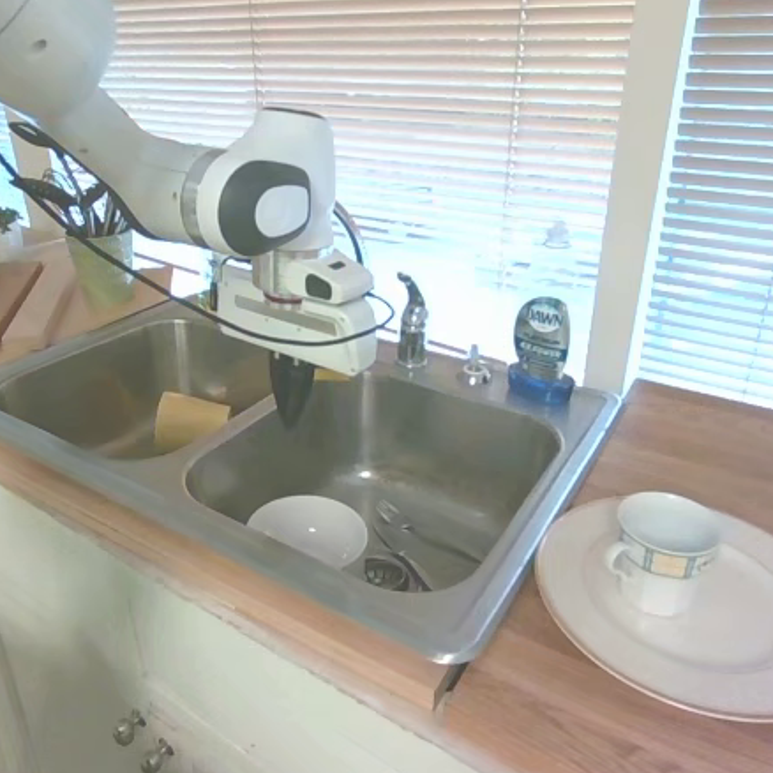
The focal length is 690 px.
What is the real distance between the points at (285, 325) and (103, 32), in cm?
36.3
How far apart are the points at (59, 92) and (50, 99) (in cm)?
0.9
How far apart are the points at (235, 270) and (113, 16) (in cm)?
35.8
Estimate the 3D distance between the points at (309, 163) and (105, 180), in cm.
18.7
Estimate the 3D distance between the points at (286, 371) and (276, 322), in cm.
6.2
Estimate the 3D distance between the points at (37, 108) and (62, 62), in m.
0.044
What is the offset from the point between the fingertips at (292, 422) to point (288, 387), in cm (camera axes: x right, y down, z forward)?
-0.2, -4.3, -3.0
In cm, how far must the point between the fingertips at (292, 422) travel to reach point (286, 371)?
6.9
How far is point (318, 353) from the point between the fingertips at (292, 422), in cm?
12.1
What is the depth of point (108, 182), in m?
0.630
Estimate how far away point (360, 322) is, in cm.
69.5
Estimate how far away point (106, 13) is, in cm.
44.0
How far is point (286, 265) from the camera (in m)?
0.690
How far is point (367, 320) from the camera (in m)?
0.704
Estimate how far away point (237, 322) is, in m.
0.790
